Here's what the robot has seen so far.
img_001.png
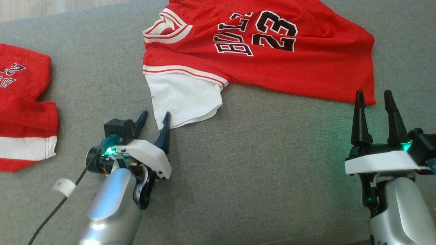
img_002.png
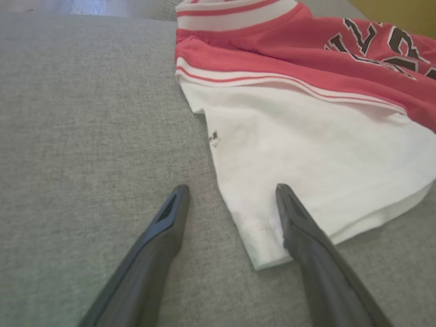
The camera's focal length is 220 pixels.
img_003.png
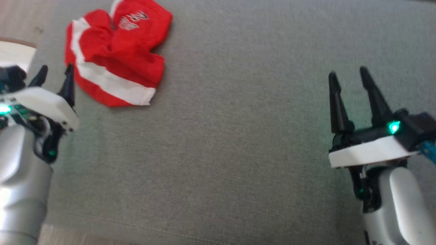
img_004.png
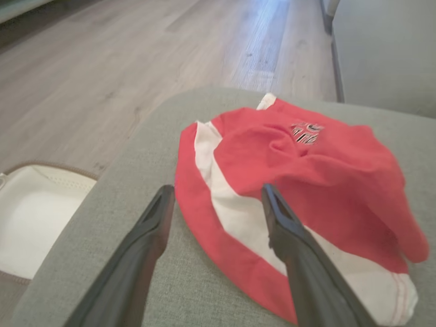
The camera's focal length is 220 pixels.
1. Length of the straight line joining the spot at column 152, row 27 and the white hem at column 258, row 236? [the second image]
About 18.7 centimeters.
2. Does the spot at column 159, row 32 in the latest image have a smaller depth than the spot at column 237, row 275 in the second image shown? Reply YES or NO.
NO.
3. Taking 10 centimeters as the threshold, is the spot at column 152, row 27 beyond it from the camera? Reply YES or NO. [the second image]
YES.
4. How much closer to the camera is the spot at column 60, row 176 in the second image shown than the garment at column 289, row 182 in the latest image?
6.6 centimeters.
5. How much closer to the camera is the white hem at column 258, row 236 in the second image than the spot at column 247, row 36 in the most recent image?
131.5 centimeters.
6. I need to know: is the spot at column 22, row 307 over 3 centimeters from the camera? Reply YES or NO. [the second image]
YES.
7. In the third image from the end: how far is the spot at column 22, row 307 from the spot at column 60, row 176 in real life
About 4.8 centimeters.
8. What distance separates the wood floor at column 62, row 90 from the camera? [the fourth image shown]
About 103.3 centimeters.
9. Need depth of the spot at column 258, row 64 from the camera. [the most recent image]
About 117.2 centimeters.
